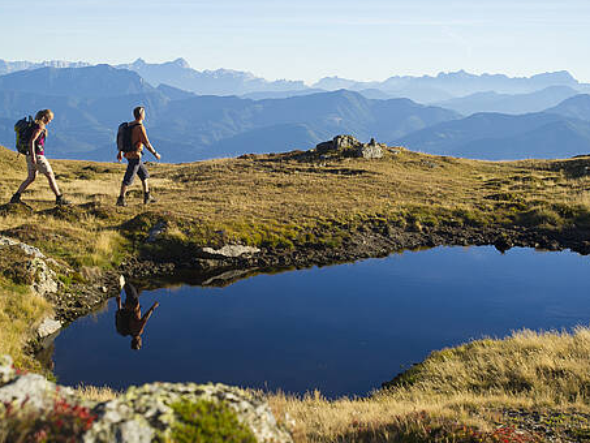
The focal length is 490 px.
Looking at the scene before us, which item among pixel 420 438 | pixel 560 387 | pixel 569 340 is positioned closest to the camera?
pixel 420 438

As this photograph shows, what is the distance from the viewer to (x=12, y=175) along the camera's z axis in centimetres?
4556

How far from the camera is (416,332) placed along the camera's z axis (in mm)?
18867

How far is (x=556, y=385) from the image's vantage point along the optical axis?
13341mm

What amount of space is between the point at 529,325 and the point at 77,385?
17.3m

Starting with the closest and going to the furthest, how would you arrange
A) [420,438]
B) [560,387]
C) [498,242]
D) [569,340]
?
[420,438]
[560,387]
[569,340]
[498,242]

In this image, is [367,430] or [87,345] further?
[87,345]

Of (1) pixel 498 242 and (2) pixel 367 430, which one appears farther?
(1) pixel 498 242

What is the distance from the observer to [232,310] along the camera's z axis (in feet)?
63.3

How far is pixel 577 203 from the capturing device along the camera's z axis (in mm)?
39940

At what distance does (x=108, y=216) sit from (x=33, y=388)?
70.7 ft

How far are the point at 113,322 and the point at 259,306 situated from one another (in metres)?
5.82

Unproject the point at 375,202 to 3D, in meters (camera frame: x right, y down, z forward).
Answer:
(6.20, -1.40, 38.34)

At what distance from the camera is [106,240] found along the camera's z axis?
22495 millimetres

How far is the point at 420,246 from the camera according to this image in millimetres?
31898

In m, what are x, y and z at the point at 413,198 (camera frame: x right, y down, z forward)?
(9.80, -1.82, 41.36)

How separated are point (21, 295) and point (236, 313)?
25.4 ft

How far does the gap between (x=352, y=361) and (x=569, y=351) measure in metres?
6.66

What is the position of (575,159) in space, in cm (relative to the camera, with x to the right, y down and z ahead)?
(3858, -839, 7011)

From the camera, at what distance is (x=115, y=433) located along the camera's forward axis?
5.29 metres

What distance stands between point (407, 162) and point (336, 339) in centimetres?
4939

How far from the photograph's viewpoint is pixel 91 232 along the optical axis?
23.3 m
